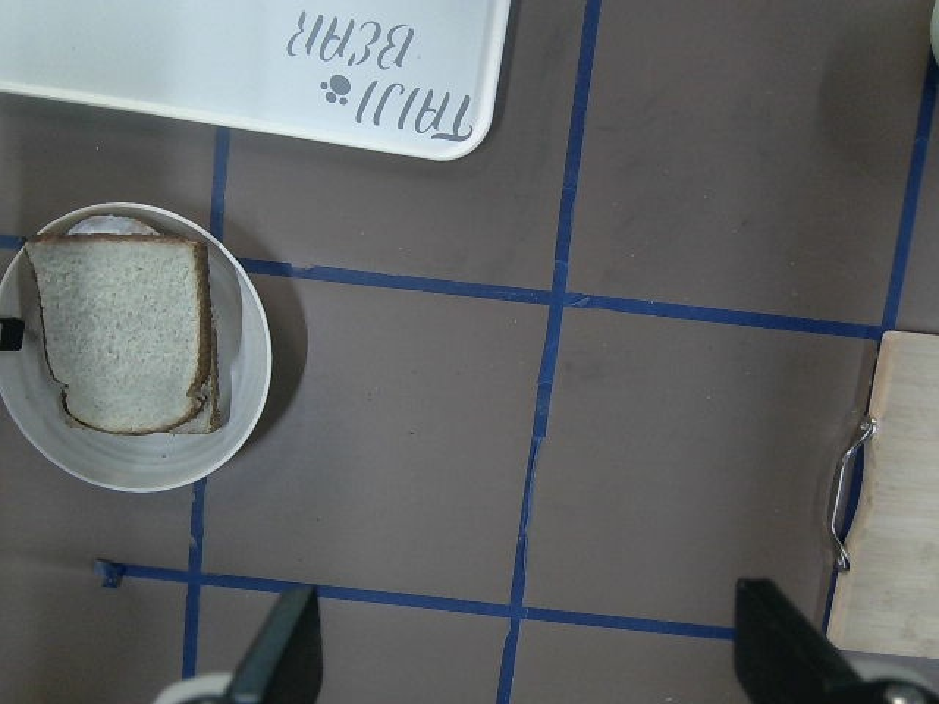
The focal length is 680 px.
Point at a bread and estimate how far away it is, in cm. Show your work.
Pixel: (125, 307)
Edges: (117, 234), (126, 432)
Span in the image = √((126 - 117)² + (432 - 234)²) = 198 px
Real span ≈ 13.4 cm
Distance from the camera = focal length × real span / span in the image = 680 × 13.4 / 198 = 46.0 cm
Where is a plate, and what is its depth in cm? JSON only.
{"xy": [162, 461], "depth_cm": 49.6}
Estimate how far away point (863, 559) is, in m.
0.497
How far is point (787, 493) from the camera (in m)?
0.503
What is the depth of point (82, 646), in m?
0.527
